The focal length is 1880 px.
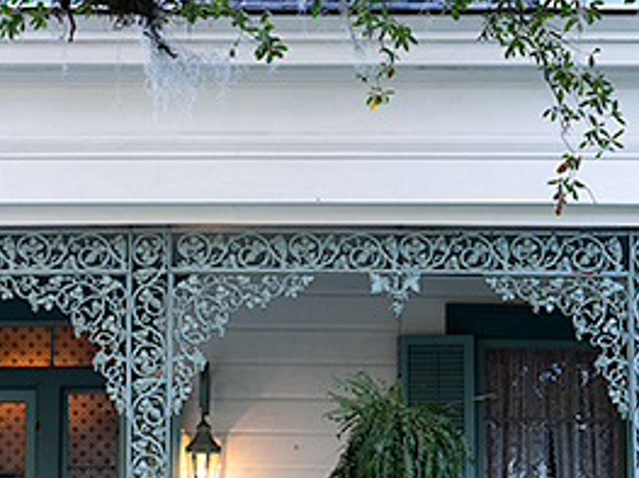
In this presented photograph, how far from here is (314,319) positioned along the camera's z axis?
11.5m

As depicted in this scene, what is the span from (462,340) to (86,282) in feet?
7.94

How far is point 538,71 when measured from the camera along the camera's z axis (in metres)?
10.1

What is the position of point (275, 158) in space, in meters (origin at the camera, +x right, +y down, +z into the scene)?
(-0.23, -0.43, 10.08)

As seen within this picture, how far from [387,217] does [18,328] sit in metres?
2.91

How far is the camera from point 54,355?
1175 cm

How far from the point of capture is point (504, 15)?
929cm

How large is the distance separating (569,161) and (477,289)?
2.63 metres

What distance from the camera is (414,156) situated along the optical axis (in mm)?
10091

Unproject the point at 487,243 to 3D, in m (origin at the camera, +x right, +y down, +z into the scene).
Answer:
(0.90, 0.03, 10.10)

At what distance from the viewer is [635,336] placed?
32.7 ft

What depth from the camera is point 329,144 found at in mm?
10087

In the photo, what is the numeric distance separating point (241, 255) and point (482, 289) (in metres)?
1.97

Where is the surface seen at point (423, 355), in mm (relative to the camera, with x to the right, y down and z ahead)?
(626, 699, 11269)

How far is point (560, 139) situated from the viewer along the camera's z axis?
1009 centimetres

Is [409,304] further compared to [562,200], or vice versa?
[409,304]

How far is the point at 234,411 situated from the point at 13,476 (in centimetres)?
144

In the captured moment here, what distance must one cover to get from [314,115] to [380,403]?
62.8 inches

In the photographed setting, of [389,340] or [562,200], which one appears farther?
[389,340]

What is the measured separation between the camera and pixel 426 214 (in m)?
10.0
